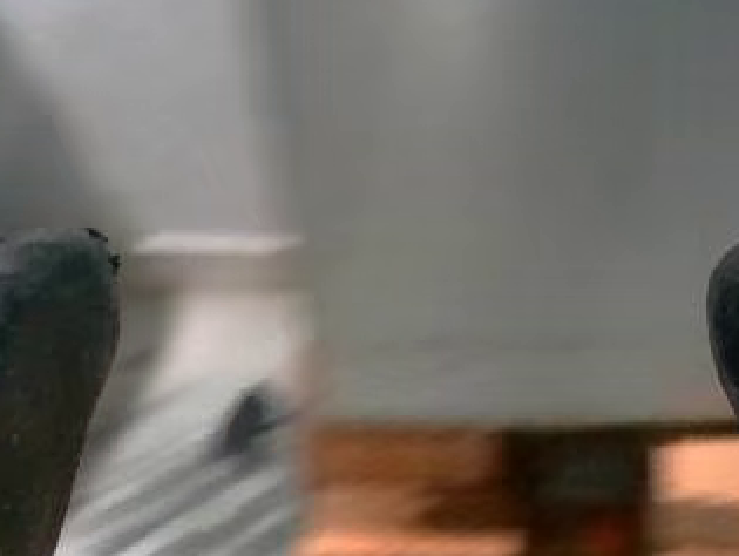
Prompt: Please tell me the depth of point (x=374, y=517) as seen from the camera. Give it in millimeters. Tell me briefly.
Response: 960 mm or so.

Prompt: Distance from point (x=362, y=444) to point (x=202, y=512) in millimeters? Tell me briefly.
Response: The distance is about 231 mm.

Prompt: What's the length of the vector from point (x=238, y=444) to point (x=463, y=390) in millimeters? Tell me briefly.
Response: ~403 mm

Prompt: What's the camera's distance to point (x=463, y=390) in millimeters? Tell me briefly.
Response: Approximately 836 mm.

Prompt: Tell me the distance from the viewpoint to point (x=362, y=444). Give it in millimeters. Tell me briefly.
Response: The camera is 962 mm from point (x=362, y=444).

